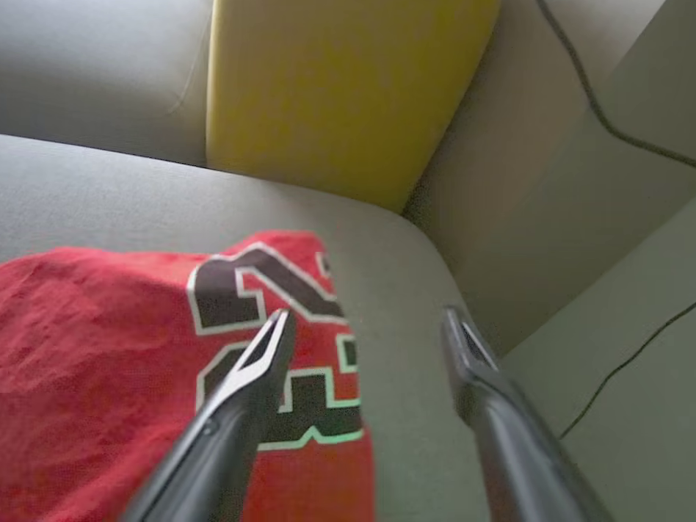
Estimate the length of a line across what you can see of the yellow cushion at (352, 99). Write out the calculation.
Physical span ~ 27.4 cm
Edge pixels: (208, 95), (458, 102)
Apparent span = sqrt((458 - 208)**2 + (102 - 95)**2) = 250 px
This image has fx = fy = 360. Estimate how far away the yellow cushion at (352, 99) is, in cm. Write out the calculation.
Distance from the camera = focal length * physical span / apparent span = 360 * 27.4 / 250 = 39.5 cm
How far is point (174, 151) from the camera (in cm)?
47.8
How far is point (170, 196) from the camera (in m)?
0.34
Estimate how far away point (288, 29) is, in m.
0.34
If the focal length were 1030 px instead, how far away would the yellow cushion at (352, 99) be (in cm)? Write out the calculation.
Distance from the camera = focal length * physical span / apparent span = 1030 * 27.4 / 250 = 112.9 cm
